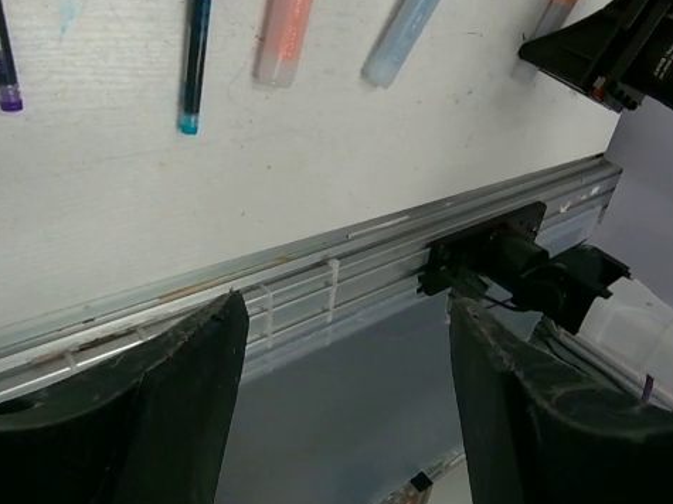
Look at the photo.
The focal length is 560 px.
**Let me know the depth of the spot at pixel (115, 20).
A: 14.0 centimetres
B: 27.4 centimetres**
B

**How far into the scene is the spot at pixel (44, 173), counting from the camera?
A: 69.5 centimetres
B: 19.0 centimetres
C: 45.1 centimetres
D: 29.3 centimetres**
D

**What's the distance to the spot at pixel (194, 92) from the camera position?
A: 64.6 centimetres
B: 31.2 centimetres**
B

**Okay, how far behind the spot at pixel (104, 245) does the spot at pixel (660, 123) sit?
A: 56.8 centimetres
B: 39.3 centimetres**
B

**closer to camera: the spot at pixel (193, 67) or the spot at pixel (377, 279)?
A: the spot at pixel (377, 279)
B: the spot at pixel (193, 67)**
B

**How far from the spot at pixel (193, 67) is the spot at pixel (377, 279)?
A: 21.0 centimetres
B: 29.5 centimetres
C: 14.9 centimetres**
B

